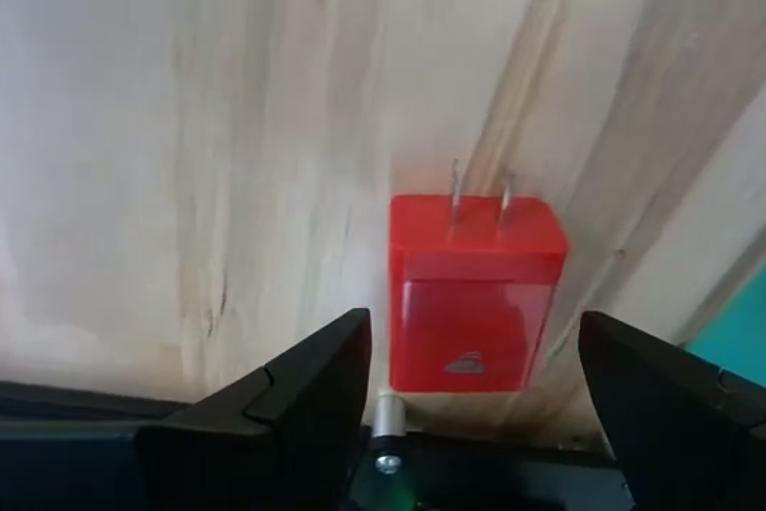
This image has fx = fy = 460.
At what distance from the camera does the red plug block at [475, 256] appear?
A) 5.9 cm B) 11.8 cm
B
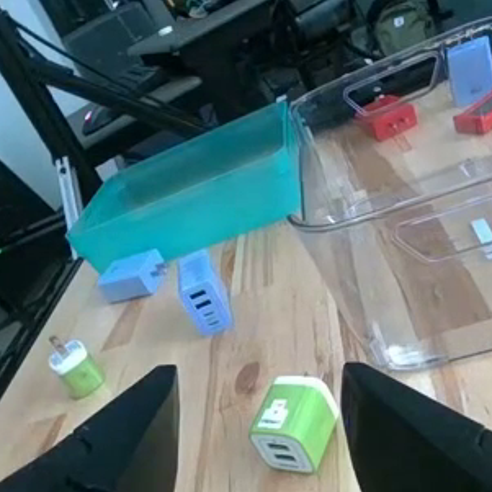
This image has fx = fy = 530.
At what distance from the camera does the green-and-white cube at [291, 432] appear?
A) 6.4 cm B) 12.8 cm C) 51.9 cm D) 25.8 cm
D
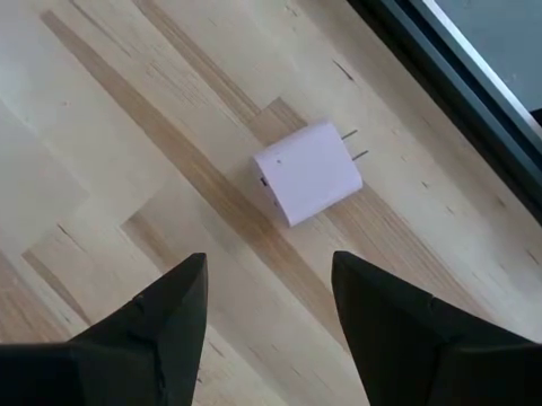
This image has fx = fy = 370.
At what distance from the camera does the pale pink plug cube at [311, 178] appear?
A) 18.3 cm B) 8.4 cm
A
